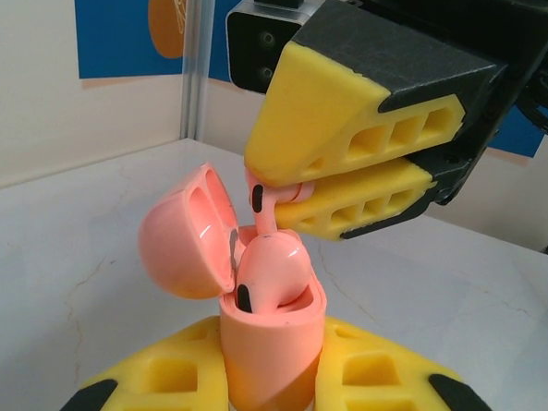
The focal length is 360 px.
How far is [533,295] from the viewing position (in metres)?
0.450

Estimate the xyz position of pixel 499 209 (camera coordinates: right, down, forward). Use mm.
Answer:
(386, 6, 625)

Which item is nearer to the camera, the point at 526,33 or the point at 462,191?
the point at 526,33

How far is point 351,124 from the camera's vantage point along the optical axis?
0.091 meters

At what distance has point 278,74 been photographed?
0.330 feet

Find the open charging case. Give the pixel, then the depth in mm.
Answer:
(271, 347), 63 mm

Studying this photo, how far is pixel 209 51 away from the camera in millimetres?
756

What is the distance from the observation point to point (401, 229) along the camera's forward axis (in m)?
0.553

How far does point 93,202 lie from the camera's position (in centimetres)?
47.3

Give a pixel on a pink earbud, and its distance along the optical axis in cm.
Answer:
(262,204), 10.2 cm

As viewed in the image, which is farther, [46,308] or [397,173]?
[46,308]

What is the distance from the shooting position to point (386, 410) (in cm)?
5.7

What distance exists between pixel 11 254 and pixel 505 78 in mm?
421

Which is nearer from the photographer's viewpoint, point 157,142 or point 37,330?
point 37,330

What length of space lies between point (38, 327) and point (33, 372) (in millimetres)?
44

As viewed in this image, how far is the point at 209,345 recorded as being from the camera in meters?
0.072

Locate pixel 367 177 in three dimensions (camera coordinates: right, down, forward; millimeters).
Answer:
(31, -9, 122)

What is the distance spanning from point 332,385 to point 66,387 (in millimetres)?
255

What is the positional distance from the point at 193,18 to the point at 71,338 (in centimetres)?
65.8
